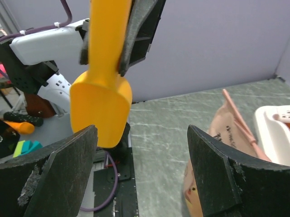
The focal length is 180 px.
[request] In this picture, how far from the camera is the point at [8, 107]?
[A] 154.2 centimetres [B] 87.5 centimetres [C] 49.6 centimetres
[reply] A
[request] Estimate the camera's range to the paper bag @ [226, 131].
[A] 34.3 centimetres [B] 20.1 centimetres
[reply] A
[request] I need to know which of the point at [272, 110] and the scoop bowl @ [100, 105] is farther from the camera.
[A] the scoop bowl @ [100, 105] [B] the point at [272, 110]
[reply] B
